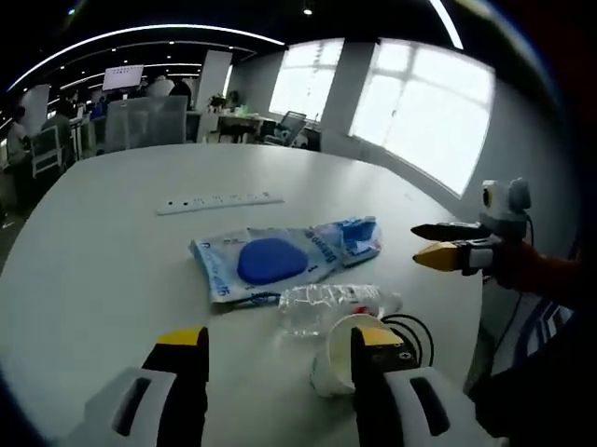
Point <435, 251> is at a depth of 4.9 inches.
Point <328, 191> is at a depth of 21.6 inches.
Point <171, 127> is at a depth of 31.1 inches.
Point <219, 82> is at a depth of 130.9 inches.
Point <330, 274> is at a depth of 11.9 inches.
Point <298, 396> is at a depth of 6.1 inches.
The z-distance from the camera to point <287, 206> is 17.1 inches.
